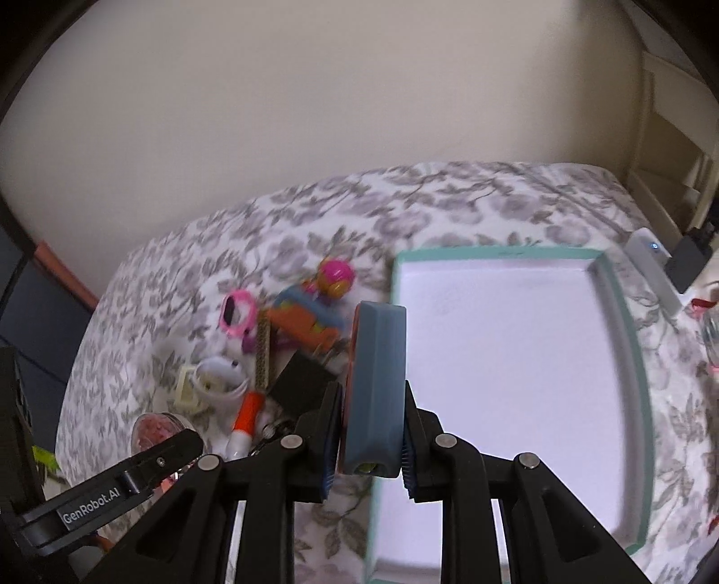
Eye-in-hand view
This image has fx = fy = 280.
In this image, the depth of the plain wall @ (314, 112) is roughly 35.9 centimeters.
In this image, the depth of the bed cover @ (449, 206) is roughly 32.9 centimeters.
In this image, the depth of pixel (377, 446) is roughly 7.9 centimeters.
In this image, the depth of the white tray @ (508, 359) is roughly 21.3 centimeters.
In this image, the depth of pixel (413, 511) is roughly 17.1 centimeters.
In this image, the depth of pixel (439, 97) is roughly 31.8 centimeters.
